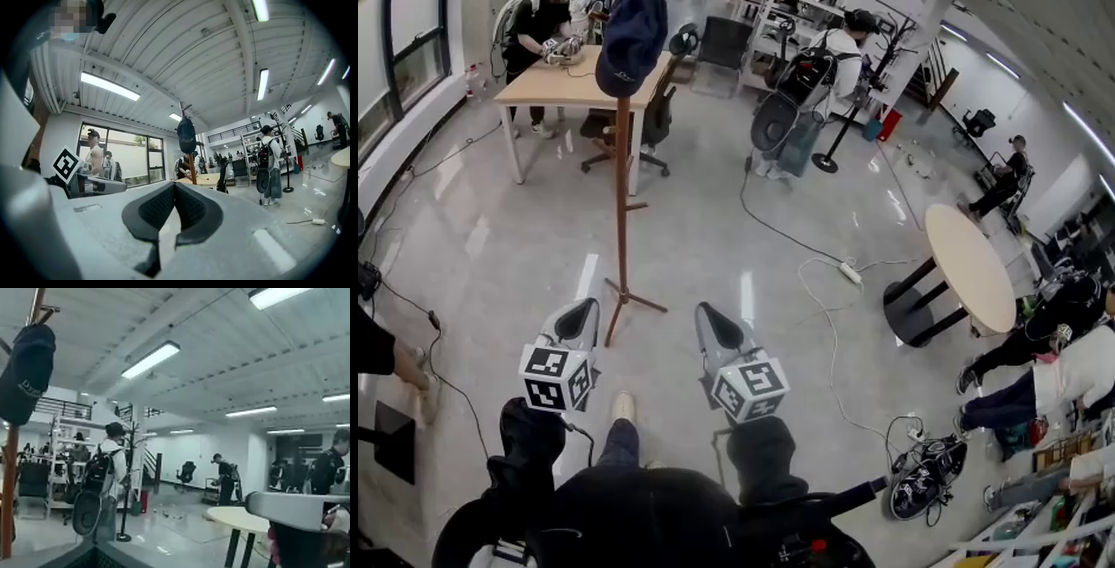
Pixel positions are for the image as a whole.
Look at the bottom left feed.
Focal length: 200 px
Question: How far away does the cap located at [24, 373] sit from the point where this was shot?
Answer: 34.8 centimetres

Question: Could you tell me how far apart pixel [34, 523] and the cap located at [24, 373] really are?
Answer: 283.8 centimetres

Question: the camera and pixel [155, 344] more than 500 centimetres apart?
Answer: no

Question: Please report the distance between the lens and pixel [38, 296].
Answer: 45.3 centimetres

